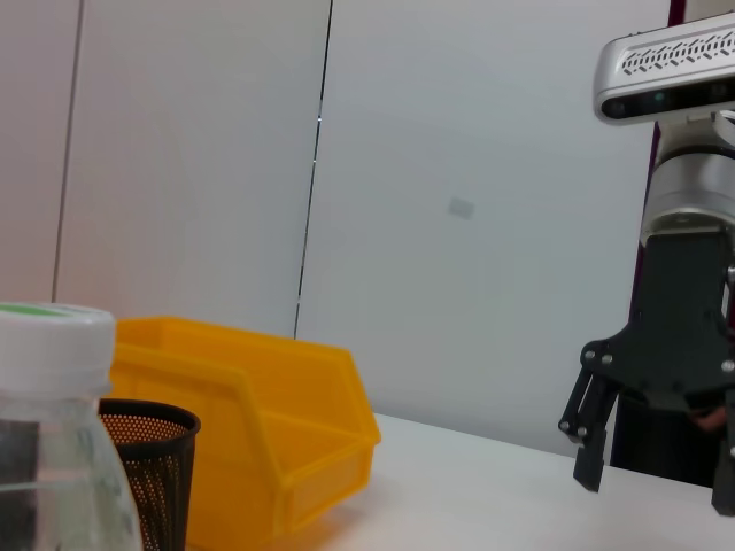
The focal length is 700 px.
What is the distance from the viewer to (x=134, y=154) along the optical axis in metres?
0.590

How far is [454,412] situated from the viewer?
0.838 meters

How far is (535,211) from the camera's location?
80.7 cm

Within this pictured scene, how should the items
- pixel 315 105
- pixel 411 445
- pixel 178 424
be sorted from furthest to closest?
pixel 315 105, pixel 411 445, pixel 178 424

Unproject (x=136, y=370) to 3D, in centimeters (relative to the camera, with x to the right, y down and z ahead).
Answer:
(-13.9, 5.7, 43.7)

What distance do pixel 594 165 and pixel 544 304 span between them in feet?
0.543

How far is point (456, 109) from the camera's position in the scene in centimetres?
83.1

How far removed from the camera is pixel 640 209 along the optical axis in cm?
77.6

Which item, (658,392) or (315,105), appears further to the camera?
(315,105)

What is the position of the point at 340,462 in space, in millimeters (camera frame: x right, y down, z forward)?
(-13, 123, 470)

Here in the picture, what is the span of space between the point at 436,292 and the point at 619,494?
0.992 ft

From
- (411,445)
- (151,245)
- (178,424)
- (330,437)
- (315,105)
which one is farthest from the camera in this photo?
(315,105)

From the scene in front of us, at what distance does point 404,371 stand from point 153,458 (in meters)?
0.563

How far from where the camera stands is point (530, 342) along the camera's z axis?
2.661ft

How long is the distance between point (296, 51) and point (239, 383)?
520 mm

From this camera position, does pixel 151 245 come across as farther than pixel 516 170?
No

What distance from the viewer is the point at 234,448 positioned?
0.417m

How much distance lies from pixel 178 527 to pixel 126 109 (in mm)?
367

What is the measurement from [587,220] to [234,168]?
394mm

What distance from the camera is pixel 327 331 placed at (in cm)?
88.2

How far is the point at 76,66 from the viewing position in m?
0.523

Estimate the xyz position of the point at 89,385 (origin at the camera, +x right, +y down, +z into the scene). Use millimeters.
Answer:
(-65, 26, 169)

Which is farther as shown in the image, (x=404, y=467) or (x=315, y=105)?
(x=315, y=105)
